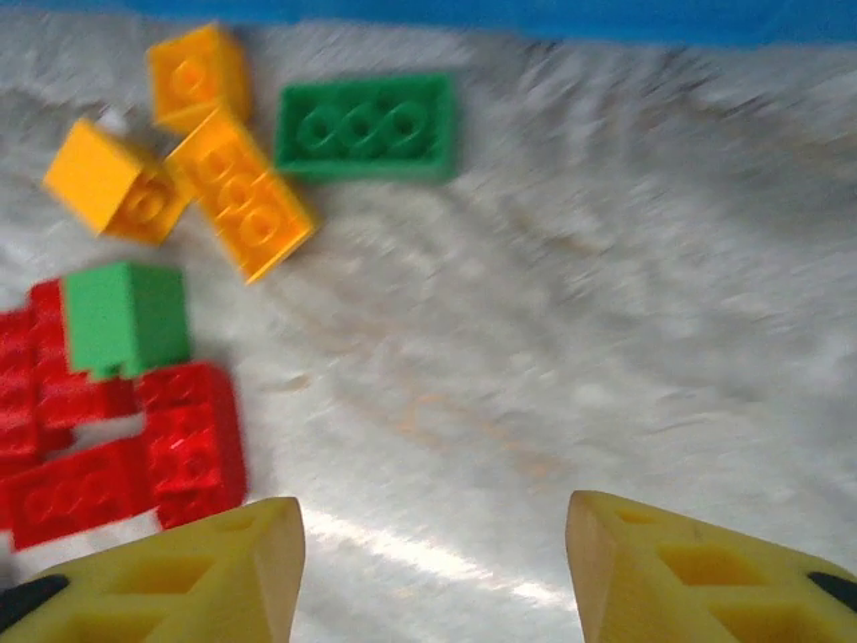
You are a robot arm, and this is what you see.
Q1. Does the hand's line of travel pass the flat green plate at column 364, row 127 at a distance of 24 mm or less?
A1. no

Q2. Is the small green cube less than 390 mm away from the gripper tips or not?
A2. yes

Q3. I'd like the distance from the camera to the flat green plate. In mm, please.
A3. Around 189 mm.

